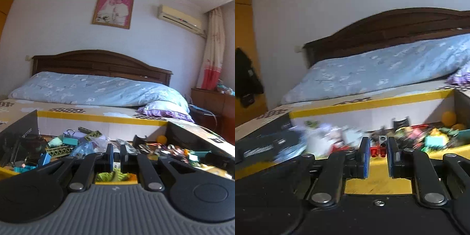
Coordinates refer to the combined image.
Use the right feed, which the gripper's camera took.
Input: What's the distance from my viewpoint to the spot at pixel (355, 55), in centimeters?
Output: approximately 176.0 centimeters
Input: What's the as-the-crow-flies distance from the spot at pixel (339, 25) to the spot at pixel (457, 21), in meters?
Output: approximately 1.280 meters
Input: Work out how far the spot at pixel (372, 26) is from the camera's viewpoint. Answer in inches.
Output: approximately 70.9 inches
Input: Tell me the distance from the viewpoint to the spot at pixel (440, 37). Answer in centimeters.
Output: approximately 158.3 centimeters
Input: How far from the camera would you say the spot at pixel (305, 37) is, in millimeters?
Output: approximately 2161 millimeters
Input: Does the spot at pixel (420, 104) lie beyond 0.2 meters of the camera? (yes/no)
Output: yes
